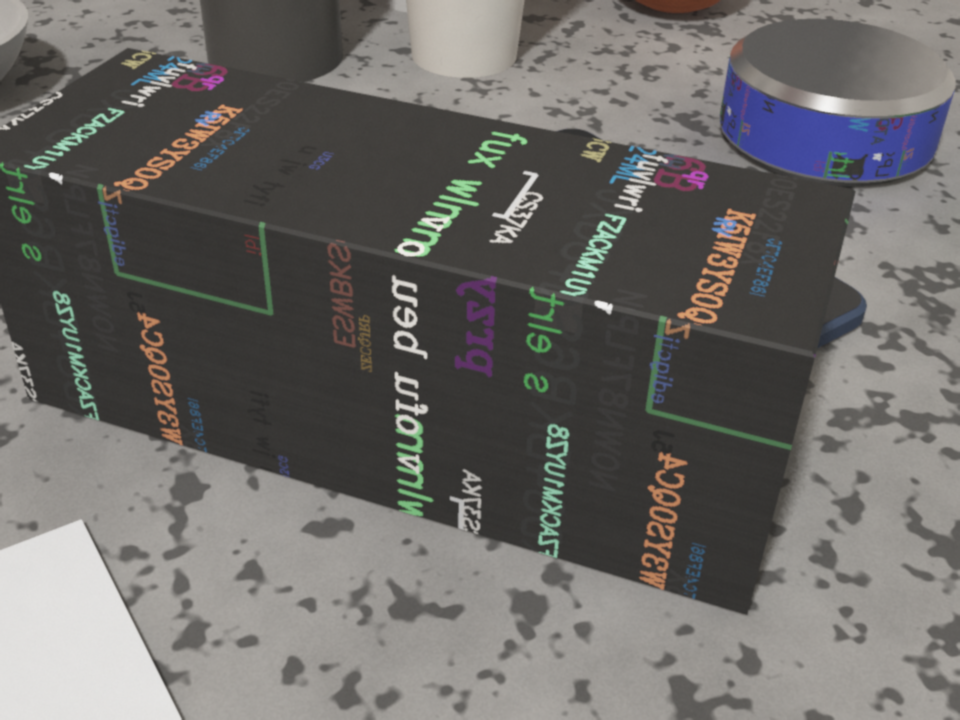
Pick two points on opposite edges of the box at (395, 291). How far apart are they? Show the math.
Physical size ≈ 10.2 cm
Endpoints: (346, 493), (440, 109)
Size in pixels = √((440 - 346)² + (493 - 109)²) = 395 px
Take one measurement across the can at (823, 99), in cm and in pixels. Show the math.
Physical size ≈ 8.2 cm
Endpoints: (725, 80), (944, 123)
Size in pixels = √((944 - 725)² + (123 - 80)²) = 223 px
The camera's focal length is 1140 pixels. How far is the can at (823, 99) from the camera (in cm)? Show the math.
Distance from the camera = focal length · physical size / size in pixels = 1140 · 8.2 / 223 = 41.9 cm
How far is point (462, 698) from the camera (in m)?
0.247
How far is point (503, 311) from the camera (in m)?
0.240
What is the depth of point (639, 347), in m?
0.232
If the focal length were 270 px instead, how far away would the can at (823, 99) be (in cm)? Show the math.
Distance from the camera = focal length · physical size / size in pixels = 270 · 8.2 / 223 = 9.9 cm
